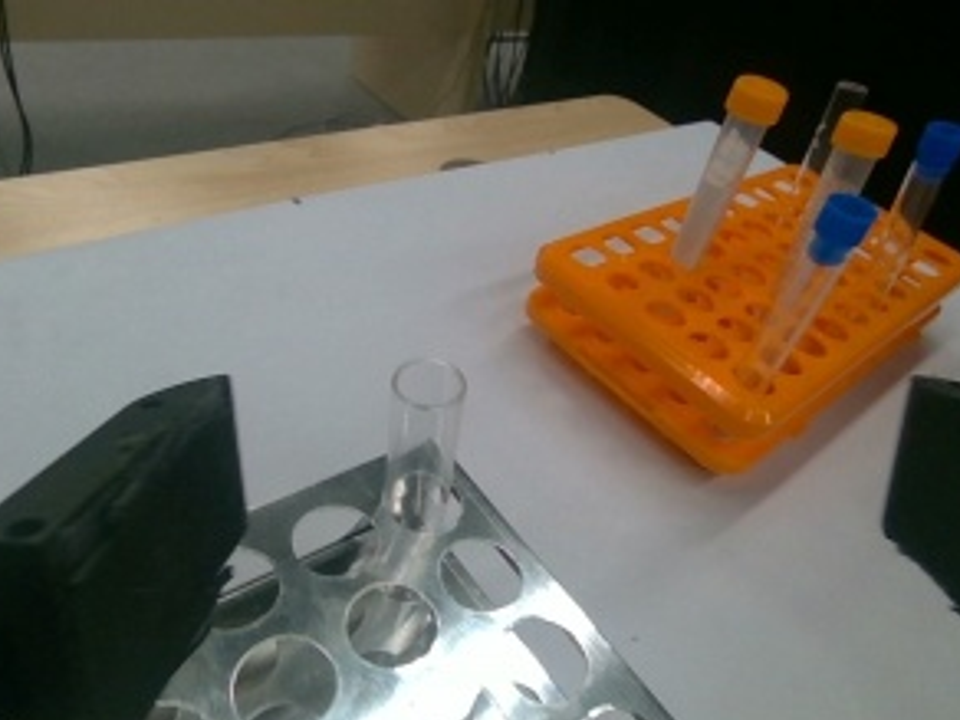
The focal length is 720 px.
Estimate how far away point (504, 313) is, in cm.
35.4
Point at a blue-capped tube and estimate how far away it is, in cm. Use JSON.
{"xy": [803, 281], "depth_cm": 23.8}
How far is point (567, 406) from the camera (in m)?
0.314
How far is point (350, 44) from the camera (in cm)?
216.7
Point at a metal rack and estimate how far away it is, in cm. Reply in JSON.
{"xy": [517, 655], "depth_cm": 14.6}
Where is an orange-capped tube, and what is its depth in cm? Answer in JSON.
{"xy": [724, 175], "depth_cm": 29.3}
